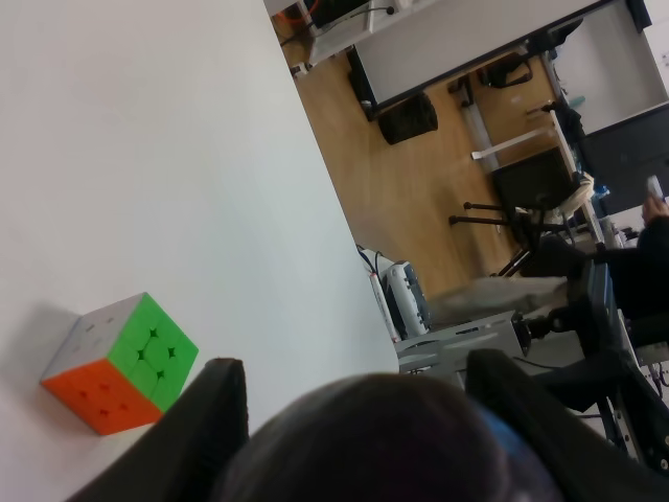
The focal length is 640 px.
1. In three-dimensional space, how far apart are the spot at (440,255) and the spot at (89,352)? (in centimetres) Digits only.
326.7
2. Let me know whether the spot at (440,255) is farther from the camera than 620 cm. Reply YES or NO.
NO
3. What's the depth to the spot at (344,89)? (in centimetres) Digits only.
305.5
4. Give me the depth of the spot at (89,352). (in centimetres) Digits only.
35.7
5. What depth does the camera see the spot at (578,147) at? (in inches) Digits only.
192.3
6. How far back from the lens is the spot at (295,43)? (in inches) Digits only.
108.0
